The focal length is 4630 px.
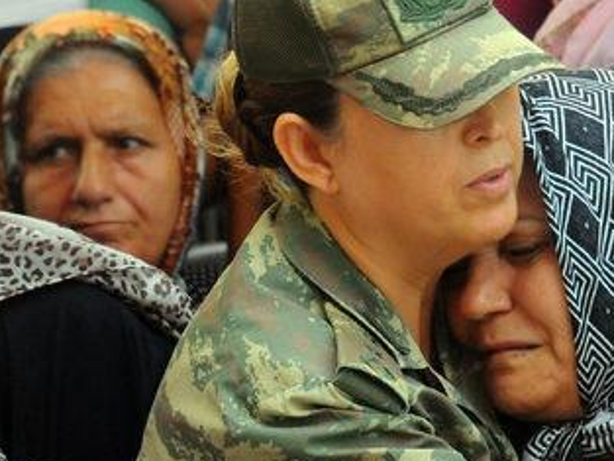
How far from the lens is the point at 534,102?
5487 millimetres

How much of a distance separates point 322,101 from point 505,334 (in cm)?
46

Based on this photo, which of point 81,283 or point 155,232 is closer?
point 81,283

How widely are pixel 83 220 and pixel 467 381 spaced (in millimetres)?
2063

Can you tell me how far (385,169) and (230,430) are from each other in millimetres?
391

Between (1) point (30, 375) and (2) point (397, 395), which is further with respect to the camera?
(1) point (30, 375)

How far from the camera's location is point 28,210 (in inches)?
299

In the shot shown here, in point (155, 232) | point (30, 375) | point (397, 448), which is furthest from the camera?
point (155, 232)

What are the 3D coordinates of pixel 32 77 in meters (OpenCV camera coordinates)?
(-0.45, -0.25, 7.65)

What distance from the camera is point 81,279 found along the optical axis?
6.45 m

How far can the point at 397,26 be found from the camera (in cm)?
505

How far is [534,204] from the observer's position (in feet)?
17.8

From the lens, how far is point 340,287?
5201 mm

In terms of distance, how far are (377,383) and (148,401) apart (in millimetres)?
1371

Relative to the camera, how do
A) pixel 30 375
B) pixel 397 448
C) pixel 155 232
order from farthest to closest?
pixel 155 232 → pixel 30 375 → pixel 397 448

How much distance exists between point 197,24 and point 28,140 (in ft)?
3.91

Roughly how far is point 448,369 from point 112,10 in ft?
10.0

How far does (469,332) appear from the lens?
556 centimetres

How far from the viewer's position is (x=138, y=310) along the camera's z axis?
256 inches

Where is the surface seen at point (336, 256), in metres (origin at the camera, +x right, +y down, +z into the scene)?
(0.03, 0.03, 5.26)

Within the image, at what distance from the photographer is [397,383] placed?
199 inches

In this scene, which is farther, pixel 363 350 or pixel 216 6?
pixel 216 6

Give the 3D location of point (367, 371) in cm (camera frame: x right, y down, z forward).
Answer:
(7, 15, 501)
